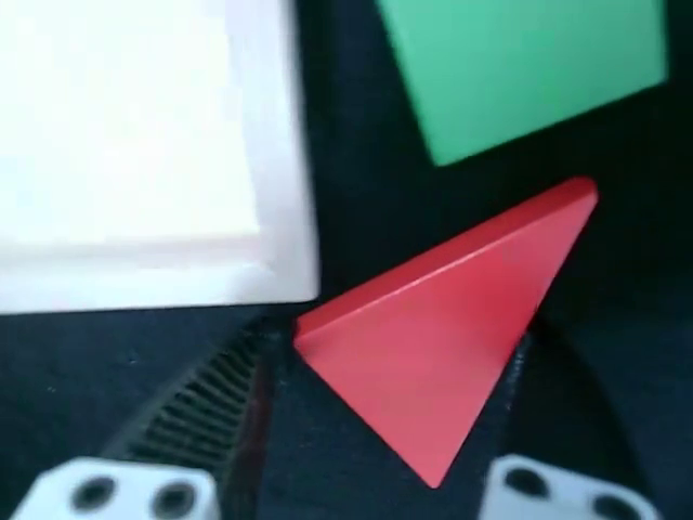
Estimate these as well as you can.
camera distance the surface at 570,317 minus the surface at 220,358 (mm): 33
distance from camera to the surface at 509,473 (mm): 78
range to the surface at 161,467 (mm): 78
the surface at 570,317 distance from the surface at 161,467 (mm): 111
d(the surface at 509,473, the surface at 154,493) (mm): 54
estimated 3D distance, the surface at 220,358 to the surface at 520,463 (mm): 61
range to the surface at 154,493 (mm): 73
camera depth of the surface at 125,490 (mm): 73
